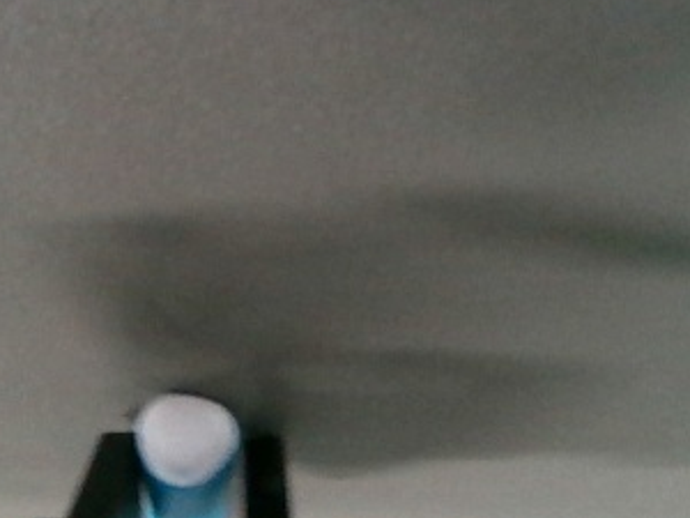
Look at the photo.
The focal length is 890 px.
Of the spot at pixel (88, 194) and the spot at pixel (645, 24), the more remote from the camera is the spot at pixel (88, 194).
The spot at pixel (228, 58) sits 3.0in from the camera.
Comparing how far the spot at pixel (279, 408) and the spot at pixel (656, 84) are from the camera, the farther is the spot at pixel (279, 408).
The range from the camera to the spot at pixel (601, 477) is 6.0in.
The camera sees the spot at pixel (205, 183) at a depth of 3.7in.
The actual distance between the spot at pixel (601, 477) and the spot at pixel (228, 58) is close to 4.1in.
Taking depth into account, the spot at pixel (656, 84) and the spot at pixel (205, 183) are 1.7in apart.
